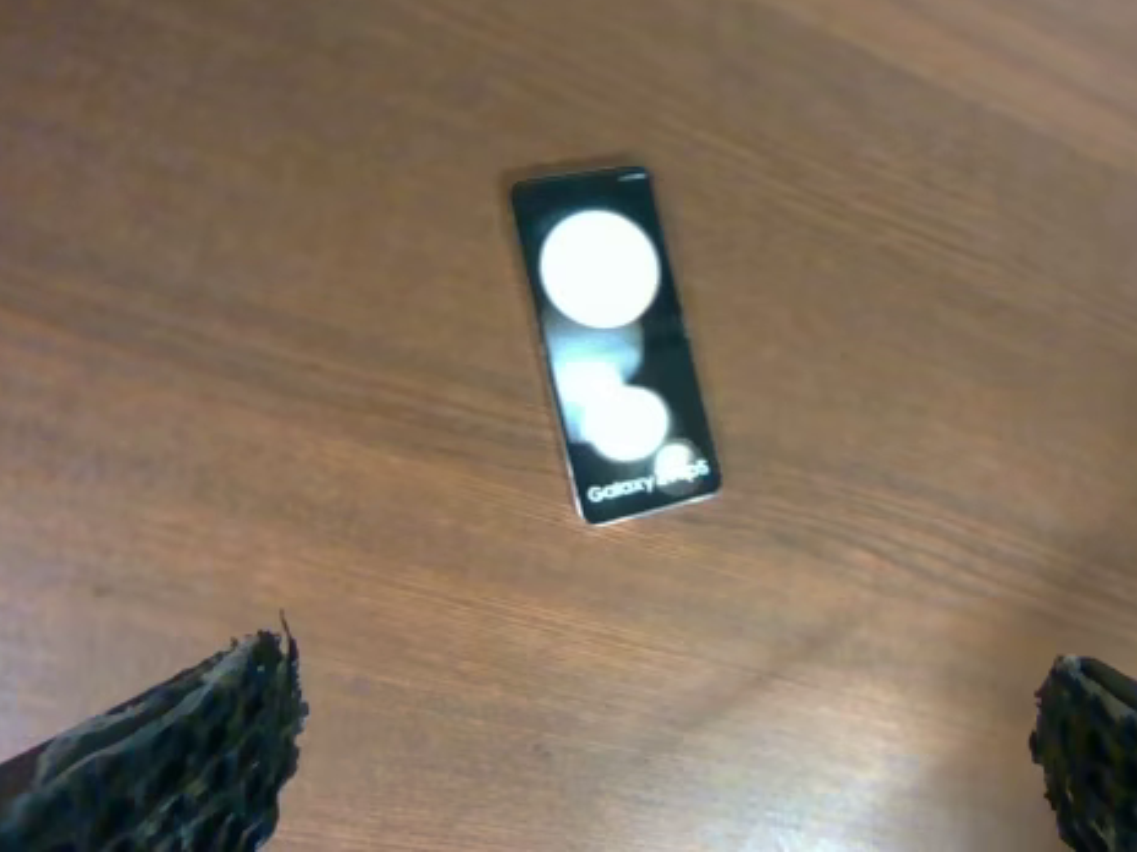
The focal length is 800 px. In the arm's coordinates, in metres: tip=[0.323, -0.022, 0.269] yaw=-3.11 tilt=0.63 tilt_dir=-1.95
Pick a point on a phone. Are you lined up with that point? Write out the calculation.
Phone: at (589, 226)
Going straight down, the gripper lands at: (510, 550)
Offset right in the picture ≈ 0.031 m
Offset up in the picture ≈ 0.155 m
Picture right, in the arm's axes = (cos(yaw), sin(yaw)) = (cos(-3.11), sin(-3.11)) = (-1.000, -0.032)
Picture up, in the arm's axes = (-sin(yaw), cos(yaw)) = (0.032, -1.000)
Move = offset right · picture right + offset up · picture up = 0.031 · (-1.000, -0.032) + 0.155 · (0.032, -1.000) = (-0.026, -0.156) m
Goal = tip + move = (0.323, -0.022) + (-0.026, -0.156) = (0.297, -0.178) m
Length of the move = √((-0.026)² + (-0.156)²) = 0.158 m
Lined up (within 0.02 m)? 0.158 ≥ 0.02, so no
